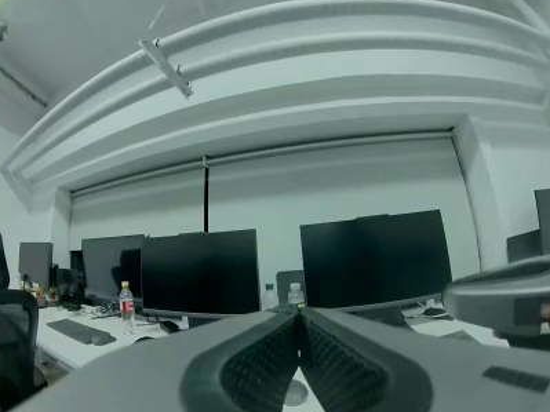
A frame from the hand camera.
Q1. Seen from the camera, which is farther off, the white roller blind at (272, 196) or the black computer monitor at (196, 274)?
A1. The white roller blind

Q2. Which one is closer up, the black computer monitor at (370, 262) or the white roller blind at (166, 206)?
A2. The black computer monitor

